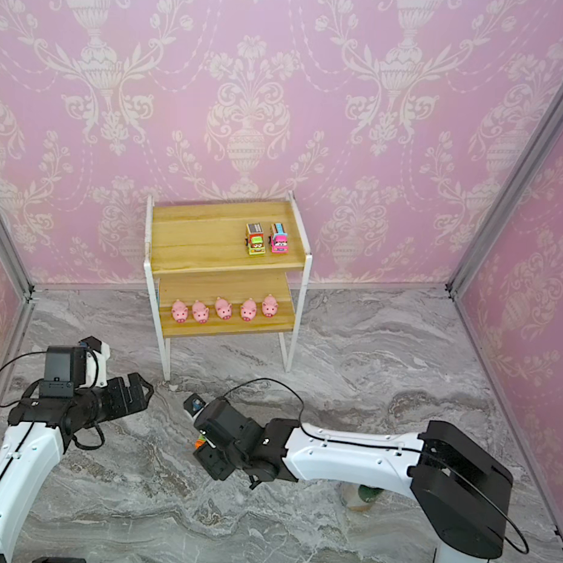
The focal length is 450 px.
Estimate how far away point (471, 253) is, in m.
1.170
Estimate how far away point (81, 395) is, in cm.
69.7
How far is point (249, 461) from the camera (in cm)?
65.6
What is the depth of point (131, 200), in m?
1.064
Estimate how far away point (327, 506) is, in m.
0.864
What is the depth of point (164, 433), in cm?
96.6
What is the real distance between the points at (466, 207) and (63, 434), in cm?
103.7
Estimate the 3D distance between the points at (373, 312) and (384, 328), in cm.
5.9
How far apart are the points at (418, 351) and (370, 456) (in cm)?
66.9
